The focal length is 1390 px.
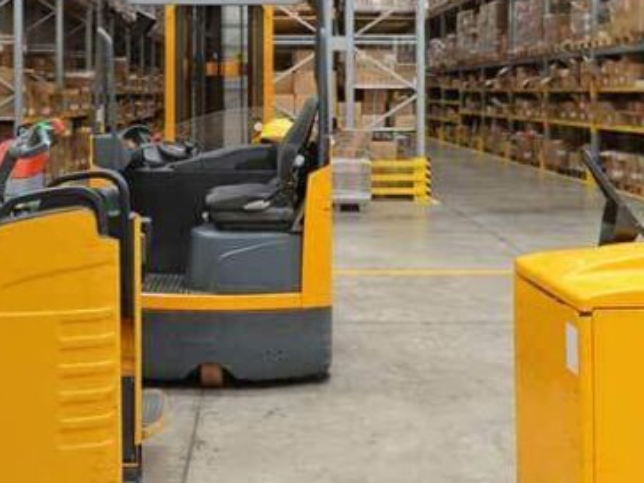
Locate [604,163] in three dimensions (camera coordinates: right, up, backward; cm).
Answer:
(376, 104, -1882)

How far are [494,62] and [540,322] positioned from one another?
21.3 metres

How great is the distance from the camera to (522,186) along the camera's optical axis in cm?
1953

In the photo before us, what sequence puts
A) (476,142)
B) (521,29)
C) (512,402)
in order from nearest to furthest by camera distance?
(512,402), (521,29), (476,142)

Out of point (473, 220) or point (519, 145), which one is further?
point (519, 145)

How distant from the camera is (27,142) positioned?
472 cm

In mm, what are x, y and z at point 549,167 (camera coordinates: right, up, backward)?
(3647, 1192, -22606)

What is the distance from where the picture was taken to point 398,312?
29.3ft

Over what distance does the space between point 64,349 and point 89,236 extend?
29 centimetres

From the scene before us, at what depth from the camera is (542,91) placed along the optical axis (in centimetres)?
2182

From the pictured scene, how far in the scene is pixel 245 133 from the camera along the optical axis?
8.57m

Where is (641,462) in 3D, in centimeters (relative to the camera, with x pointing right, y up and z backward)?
(79, -55, -346)

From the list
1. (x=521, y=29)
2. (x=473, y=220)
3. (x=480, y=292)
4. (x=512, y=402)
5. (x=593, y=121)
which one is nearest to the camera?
(x=512, y=402)

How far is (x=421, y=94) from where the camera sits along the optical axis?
17.3 m

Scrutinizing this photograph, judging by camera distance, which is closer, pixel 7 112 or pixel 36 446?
pixel 36 446

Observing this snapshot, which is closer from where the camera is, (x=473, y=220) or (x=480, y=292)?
(x=480, y=292)

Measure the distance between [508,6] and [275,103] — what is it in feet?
28.5

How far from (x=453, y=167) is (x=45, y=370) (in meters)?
21.0

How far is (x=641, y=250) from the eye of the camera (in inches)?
149

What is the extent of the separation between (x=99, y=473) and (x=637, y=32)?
1444cm

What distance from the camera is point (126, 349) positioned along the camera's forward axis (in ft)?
14.6

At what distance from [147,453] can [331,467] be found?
751mm
